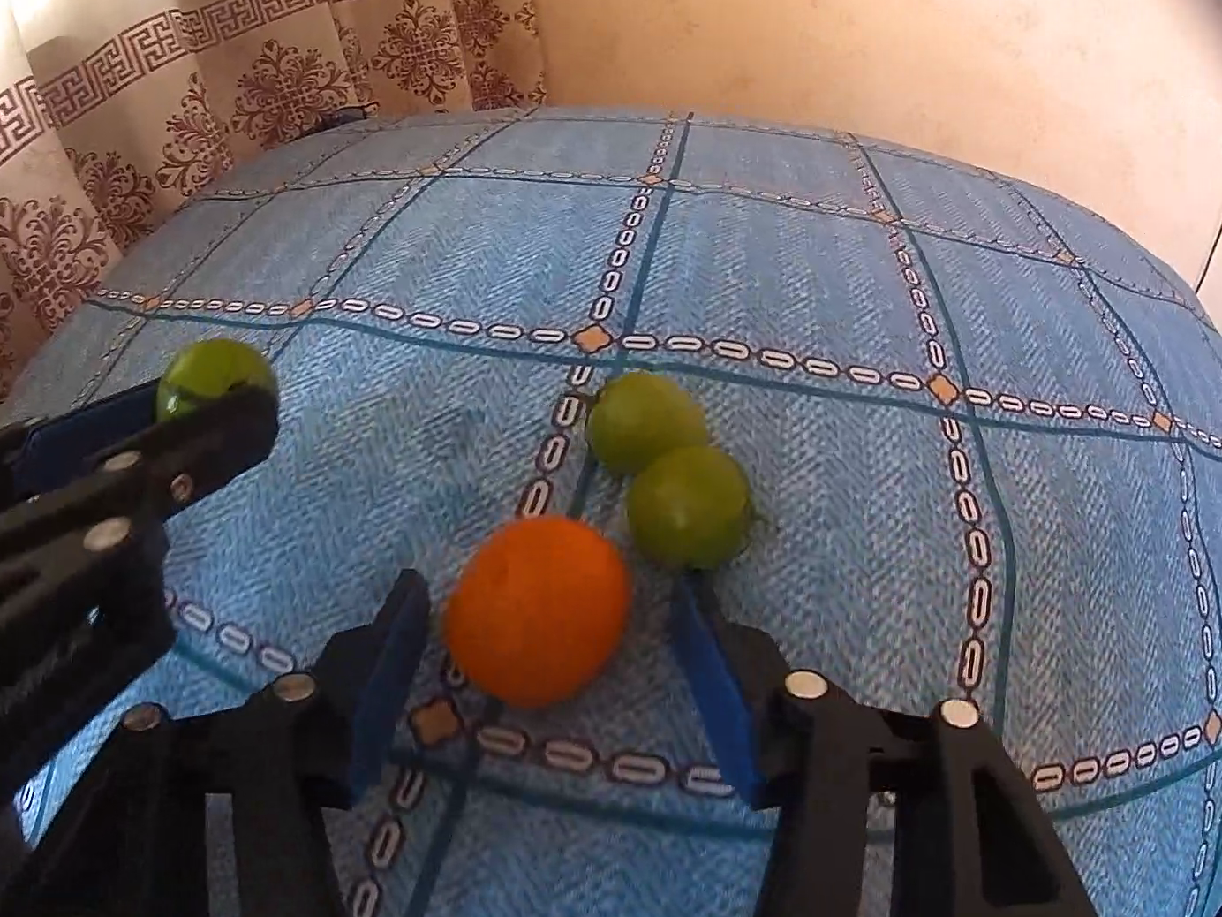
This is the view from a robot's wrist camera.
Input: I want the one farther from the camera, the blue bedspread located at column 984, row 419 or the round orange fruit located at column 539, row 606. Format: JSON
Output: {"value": "blue bedspread"}
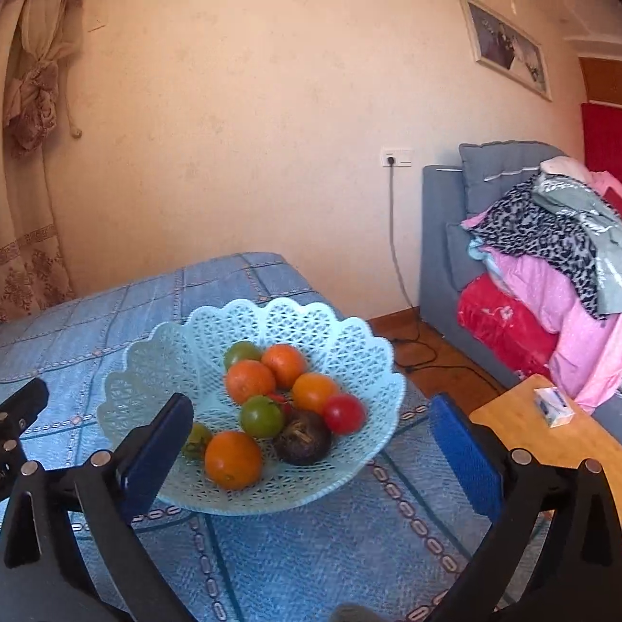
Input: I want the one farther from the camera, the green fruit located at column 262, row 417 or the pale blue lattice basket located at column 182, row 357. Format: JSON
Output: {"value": "pale blue lattice basket"}
